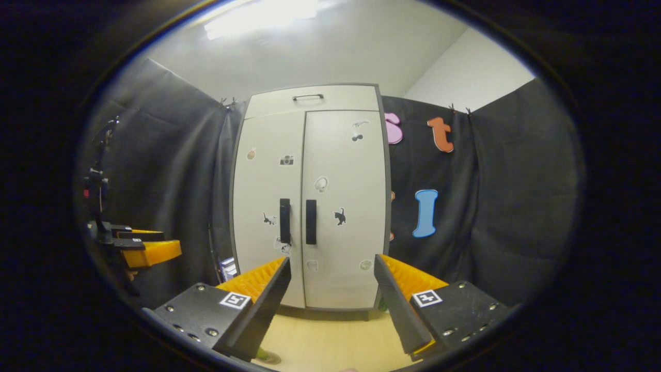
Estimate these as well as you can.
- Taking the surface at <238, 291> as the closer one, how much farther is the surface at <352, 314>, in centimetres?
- Close to 39.4 cm.
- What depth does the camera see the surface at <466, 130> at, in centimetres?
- Its depth is about 85.2 cm.
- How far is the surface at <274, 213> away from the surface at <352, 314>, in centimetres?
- About 54.5 cm apart.
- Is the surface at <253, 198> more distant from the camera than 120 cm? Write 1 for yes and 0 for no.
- 0
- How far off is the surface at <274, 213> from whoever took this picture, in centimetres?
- About 47.4 cm from the camera.
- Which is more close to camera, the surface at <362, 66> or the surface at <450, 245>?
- The surface at <450, 245>, it seems.
